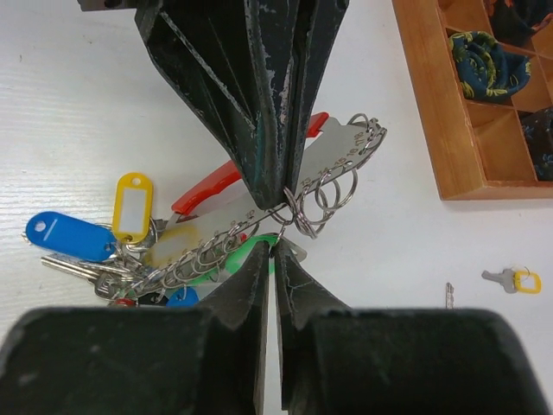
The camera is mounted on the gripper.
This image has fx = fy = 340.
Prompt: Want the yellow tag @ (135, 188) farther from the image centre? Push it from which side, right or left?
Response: Right.

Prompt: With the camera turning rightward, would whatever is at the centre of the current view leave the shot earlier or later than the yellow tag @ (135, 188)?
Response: Later.

